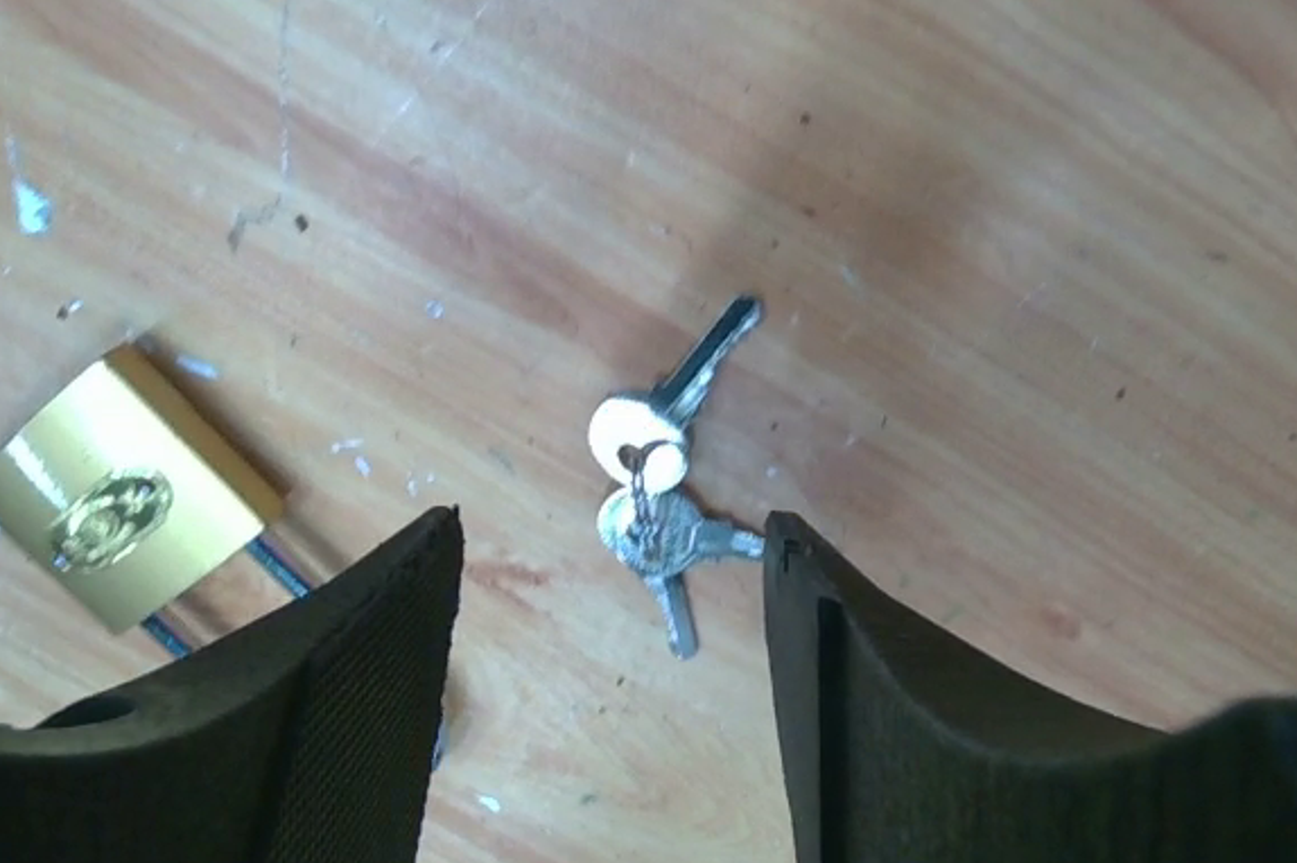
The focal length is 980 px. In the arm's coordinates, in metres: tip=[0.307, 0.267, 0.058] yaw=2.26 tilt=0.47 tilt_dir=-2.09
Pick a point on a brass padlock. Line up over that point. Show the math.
Brass padlock: at (120, 489)
Where the gripper would land: (651, 440)
Offset right in the picture ≈ -0.105 m
Offset up in the picture ≈ -0.014 m
Picture right, in the arm's axes = (cos(yaw), sin(yaw)) = (cos(2.26), sin(2.26)) = (-0.636, 0.772)
Picture up, in the arm's axes = (-sin(yaw), cos(yaw)) = (-0.772, -0.636)
Move = offset right × picture right + offset up × picture up = -0.105 × (-0.636, 0.772) + (-0.014) × (-0.772, -0.636) = (0.078, -0.072) m
New position = tip + move = (0.307, 0.267) + (0.078, -0.072) = (0.385, 0.195) m
Length of the move = √(0.078² + (-0.072)²) = 0.106 m
Lined up already (within 0.02 m)? 0.106 ≥ 0.02, so no
